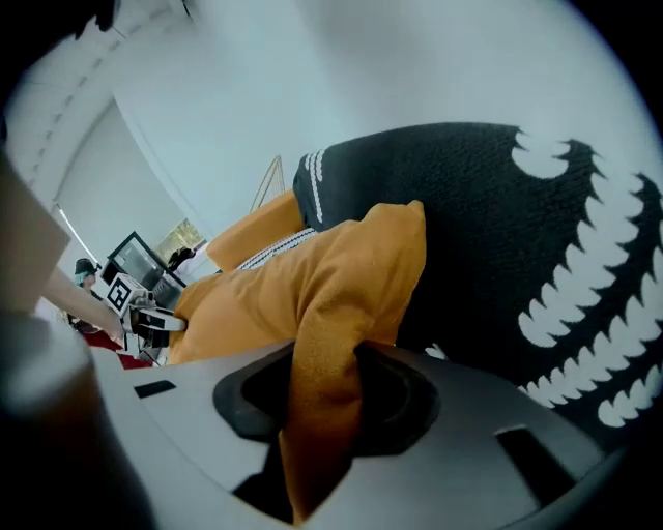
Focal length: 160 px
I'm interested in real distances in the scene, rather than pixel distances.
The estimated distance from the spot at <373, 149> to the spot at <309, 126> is 0.352 m.
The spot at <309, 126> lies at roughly 0.421 m from the camera.
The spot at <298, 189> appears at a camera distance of 0.682 m.
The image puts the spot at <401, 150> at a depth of 0.175 m.
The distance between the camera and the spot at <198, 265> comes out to 1.399 m.
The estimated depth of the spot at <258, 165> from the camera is 1.157 m.
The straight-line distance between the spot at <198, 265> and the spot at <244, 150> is 1.262 m.
